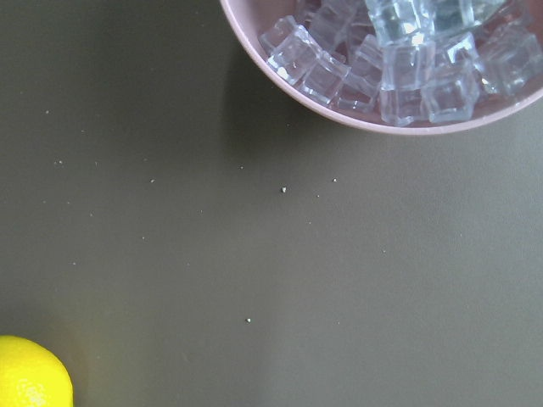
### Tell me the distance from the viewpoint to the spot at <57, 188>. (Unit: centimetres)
30.5

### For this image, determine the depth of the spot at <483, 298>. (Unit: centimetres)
28.3

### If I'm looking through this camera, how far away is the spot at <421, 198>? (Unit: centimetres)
28.6

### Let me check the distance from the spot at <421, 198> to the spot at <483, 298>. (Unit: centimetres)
8.4

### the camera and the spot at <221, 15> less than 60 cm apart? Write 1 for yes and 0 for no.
1

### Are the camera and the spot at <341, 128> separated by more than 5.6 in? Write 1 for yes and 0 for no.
1

